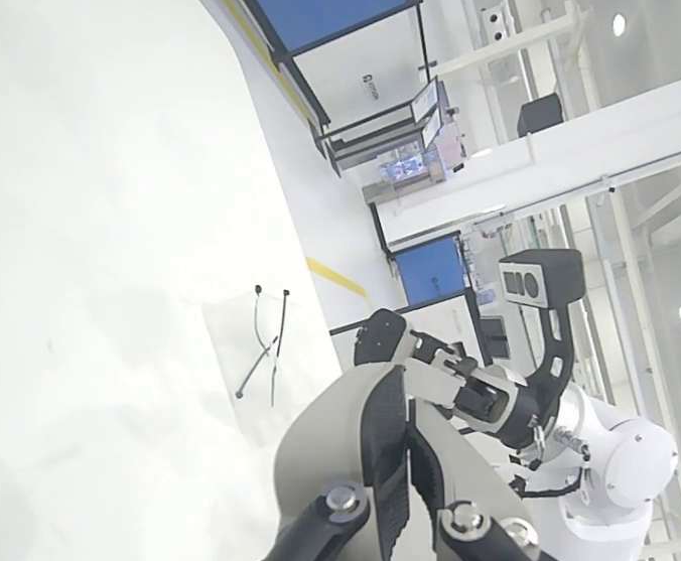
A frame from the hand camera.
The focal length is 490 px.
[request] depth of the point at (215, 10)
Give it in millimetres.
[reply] 2666
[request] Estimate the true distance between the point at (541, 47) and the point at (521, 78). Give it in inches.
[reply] 14.0
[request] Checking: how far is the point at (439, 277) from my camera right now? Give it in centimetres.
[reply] 483.9
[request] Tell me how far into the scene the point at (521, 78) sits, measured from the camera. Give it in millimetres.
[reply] 5022
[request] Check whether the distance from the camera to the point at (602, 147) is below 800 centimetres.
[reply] Yes
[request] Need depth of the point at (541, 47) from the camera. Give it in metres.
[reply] 5.057
